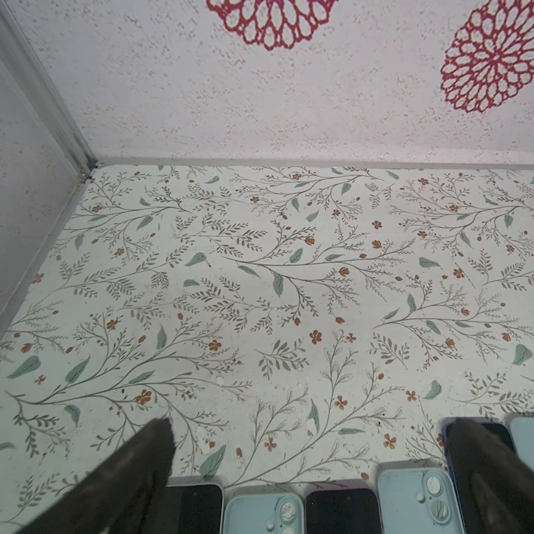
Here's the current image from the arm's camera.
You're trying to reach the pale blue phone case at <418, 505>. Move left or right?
right
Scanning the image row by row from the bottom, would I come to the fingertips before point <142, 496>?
no
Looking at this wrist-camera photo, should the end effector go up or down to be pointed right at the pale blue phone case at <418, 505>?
down
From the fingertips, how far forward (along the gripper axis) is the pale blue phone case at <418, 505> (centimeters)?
10.0
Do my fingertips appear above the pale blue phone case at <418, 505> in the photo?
yes
